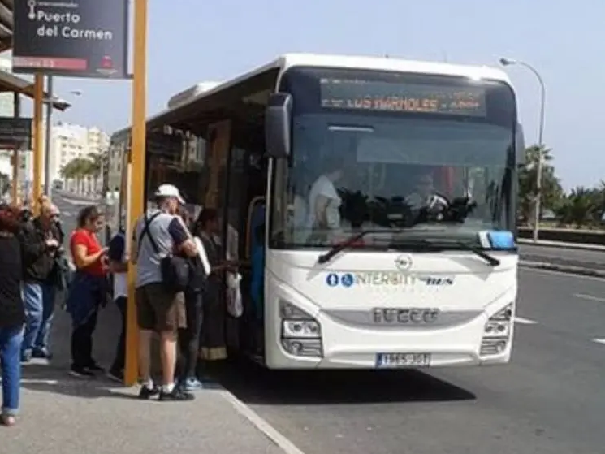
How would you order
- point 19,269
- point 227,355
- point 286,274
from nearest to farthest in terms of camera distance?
point 19,269, point 286,274, point 227,355

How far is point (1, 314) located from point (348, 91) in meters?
3.83

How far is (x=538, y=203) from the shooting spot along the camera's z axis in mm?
56387

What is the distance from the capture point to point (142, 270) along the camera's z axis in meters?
8.91

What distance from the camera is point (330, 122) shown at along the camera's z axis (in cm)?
943

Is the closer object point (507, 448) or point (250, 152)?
point (507, 448)

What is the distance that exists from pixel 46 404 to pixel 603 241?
47069 mm

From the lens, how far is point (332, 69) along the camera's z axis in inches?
376

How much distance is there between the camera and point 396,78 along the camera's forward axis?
9.69m

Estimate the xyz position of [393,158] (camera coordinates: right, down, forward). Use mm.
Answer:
(843, -633, 9594)

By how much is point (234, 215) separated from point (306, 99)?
1948 millimetres

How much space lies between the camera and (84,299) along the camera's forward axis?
400 inches

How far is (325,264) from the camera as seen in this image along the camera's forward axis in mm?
9214

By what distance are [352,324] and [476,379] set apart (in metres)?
2.44

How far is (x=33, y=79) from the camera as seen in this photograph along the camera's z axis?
25.9m

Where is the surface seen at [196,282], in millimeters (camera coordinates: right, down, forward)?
(-921, 478, 8910)

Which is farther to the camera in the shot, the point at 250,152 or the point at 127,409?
the point at 250,152

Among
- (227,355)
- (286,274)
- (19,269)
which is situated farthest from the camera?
(227,355)

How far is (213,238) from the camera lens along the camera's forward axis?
10047 mm

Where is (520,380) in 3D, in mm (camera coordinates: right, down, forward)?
(2336, 1648, 11108)

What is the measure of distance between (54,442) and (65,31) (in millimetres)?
5085

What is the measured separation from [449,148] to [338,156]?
1088mm

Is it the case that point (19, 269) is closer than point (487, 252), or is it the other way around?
point (19, 269)
